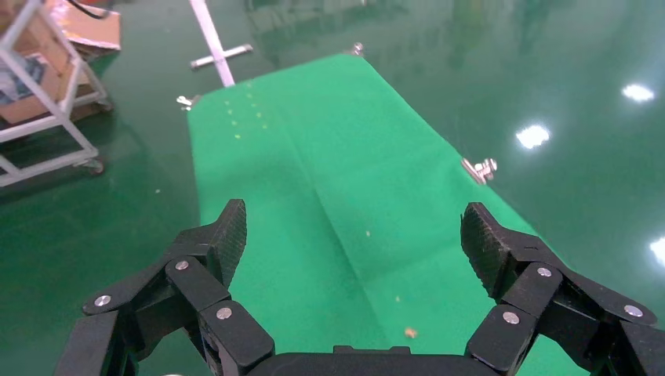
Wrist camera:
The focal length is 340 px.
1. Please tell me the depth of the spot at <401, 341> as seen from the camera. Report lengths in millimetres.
489 mm
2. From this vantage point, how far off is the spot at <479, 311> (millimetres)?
495 mm
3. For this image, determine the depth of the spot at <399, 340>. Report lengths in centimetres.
49.2 cm
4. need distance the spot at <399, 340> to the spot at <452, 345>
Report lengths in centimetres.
7.3 cm
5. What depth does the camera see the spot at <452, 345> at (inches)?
18.6 in
